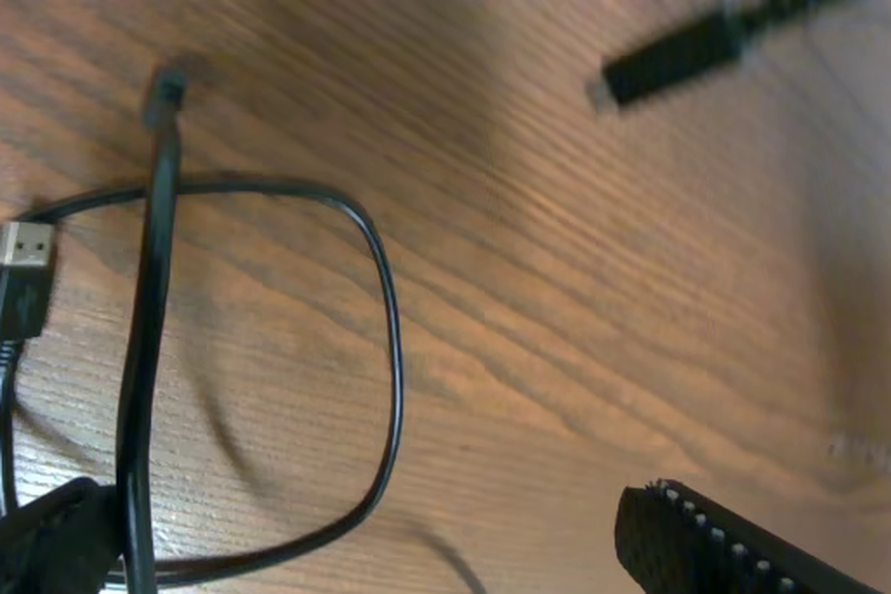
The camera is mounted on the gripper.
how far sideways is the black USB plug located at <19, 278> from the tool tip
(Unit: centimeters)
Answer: 10.1 cm to the left
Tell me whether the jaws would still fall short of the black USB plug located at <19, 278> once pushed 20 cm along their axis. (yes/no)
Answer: no
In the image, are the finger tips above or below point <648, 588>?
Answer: above
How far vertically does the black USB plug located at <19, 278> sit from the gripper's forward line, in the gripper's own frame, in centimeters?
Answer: 1.1 cm up
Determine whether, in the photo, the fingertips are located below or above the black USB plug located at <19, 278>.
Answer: below
